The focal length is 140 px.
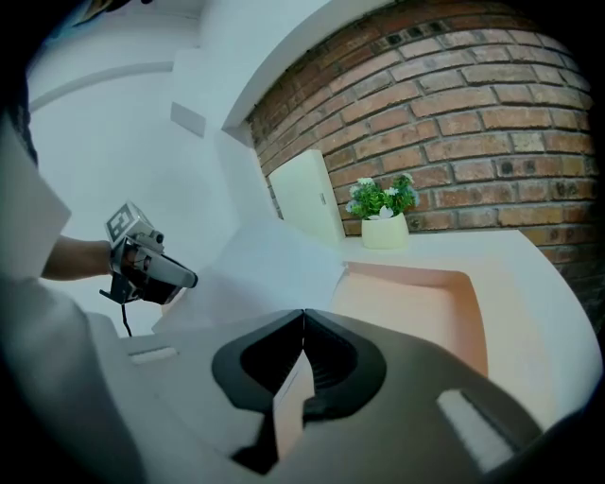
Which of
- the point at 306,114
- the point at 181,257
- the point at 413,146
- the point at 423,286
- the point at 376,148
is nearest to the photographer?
the point at 423,286

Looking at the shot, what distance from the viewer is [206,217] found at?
1.886 ft

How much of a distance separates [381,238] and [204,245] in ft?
2.280

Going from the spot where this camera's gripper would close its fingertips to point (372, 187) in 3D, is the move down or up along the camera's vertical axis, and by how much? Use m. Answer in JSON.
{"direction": "up", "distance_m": 0.179}

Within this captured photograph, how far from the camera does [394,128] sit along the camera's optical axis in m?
0.281

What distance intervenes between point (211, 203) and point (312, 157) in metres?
0.493

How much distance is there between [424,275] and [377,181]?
1.020ft

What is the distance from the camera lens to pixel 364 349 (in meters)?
0.055

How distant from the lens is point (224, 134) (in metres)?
0.563

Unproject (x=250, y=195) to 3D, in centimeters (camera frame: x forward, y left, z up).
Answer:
(66.6, 27.1, 21.6)

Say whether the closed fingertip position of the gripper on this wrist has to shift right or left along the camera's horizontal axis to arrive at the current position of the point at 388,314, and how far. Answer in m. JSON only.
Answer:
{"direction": "right", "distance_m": 0.119}

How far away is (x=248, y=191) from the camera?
25.97 inches

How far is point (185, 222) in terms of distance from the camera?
0.532 m

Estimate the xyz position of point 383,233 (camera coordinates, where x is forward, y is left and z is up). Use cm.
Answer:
(32.5, -19.2, 1.2)

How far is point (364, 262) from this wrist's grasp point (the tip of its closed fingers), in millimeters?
145

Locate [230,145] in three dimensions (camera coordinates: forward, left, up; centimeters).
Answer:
(58.8, 37.0, 46.5)

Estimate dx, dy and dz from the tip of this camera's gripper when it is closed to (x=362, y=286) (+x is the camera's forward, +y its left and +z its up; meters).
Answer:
(0.129, -0.109, -0.032)

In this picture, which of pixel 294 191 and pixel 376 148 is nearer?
pixel 376 148

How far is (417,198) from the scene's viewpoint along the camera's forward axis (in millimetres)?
299

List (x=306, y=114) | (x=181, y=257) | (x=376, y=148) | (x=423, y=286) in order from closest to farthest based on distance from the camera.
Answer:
(x=423, y=286) < (x=376, y=148) < (x=306, y=114) < (x=181, y=257)

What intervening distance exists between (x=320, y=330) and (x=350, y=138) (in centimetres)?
48.0

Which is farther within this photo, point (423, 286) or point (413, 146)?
point (413, 146)

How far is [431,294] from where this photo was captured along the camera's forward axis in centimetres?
15.5

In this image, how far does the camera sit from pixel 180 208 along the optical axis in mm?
518

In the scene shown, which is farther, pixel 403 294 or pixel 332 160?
pixel 332 160

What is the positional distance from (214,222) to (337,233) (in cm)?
54.0

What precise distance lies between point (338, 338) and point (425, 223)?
41.6 cm
